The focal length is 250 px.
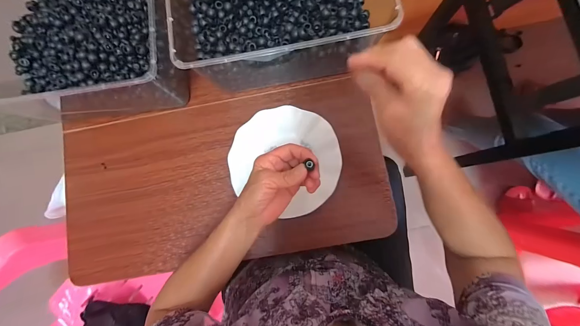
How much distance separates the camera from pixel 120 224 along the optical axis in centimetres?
44.7

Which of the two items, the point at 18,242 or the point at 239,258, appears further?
the point at 18,242

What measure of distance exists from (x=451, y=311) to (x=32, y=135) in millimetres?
1759

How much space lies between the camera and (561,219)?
2.492 feet

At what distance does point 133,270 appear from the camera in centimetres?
43.4

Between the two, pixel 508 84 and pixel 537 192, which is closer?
pixel 508 84

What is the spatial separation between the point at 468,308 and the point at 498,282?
45 millimetres

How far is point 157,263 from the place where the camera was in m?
0.430

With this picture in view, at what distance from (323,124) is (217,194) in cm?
22.5

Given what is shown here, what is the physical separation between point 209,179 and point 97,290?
0.540m

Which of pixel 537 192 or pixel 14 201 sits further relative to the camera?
pixel 14 201

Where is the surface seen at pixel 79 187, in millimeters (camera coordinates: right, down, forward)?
(-383, 46, 450)

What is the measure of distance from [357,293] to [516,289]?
163 mm

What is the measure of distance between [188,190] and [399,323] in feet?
1.232

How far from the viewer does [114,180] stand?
1.490ft

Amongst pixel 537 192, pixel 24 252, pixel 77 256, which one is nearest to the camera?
pixel 77 256

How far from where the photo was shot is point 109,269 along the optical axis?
0.438m

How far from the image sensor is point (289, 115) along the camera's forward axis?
42.4cm

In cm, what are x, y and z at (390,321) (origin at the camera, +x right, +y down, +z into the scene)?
(10.3, 16.2, 25.1)

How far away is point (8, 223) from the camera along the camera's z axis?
1241mm

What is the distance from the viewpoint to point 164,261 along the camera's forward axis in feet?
1.402

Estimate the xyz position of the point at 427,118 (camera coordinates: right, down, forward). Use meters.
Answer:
(0.121, -0.039, 0.217)

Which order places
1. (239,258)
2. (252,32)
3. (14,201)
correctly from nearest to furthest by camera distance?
1. (239,258)
2. (252,32)
3. (14,201)
